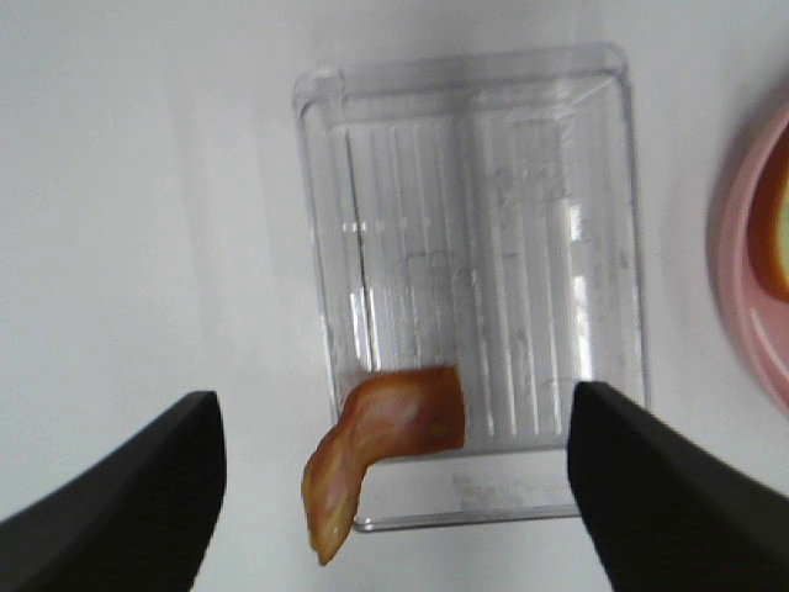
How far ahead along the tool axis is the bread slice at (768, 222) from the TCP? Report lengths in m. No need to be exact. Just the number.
0.16
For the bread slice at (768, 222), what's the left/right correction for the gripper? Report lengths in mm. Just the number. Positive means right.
171
